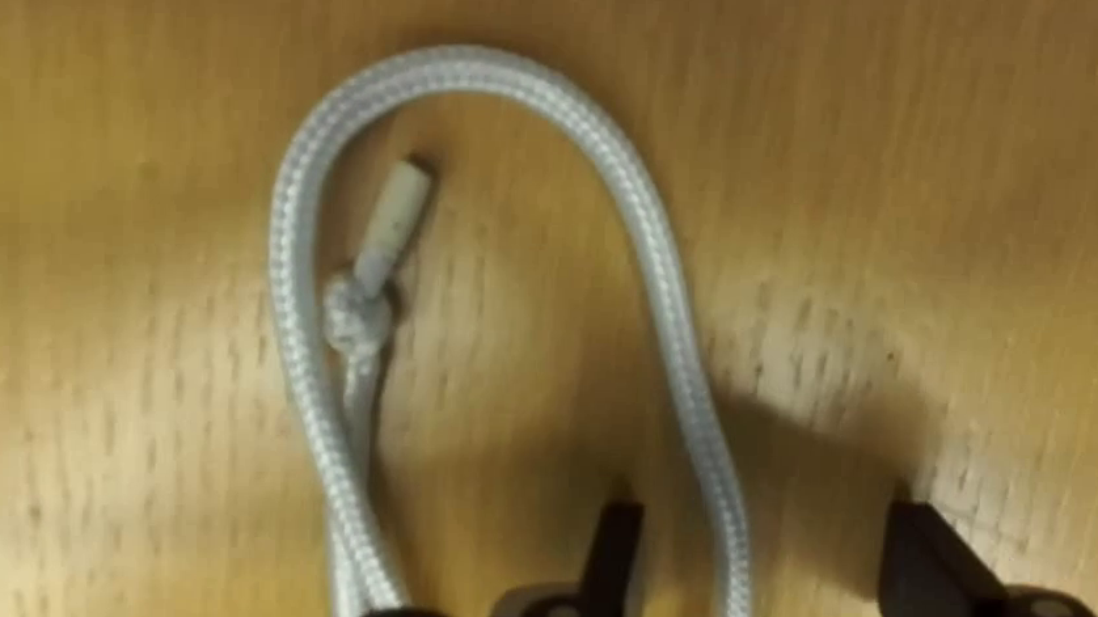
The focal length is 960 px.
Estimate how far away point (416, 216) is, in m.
0.15
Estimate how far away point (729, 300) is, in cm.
15.9
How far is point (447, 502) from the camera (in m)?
0.16
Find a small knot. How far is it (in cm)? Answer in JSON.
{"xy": [354, 311], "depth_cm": 14.3}
